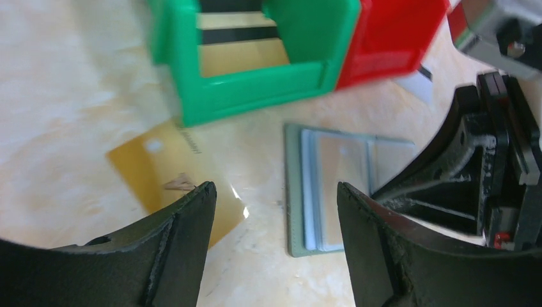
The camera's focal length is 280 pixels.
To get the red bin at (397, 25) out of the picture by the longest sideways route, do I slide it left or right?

Left

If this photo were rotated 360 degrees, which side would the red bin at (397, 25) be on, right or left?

Right

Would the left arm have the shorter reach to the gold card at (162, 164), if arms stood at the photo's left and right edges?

Yes

